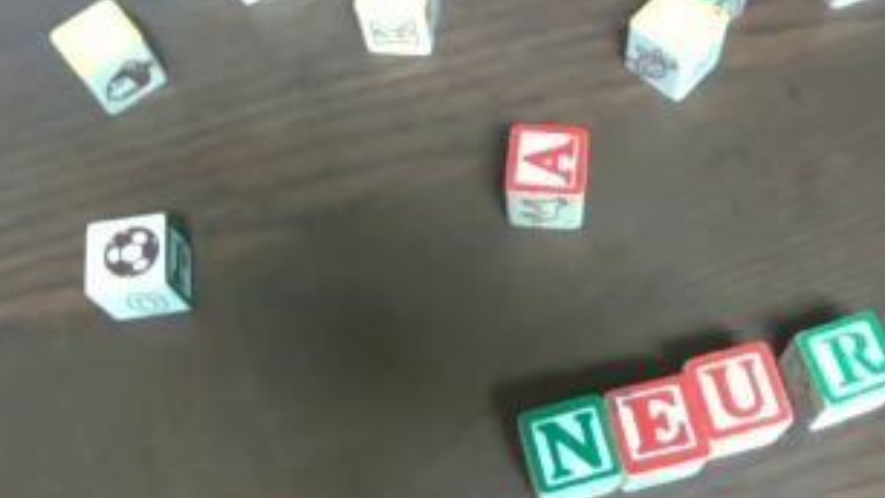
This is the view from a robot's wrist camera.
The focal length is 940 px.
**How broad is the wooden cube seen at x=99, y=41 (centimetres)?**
4.1

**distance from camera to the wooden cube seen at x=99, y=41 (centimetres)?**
38.9

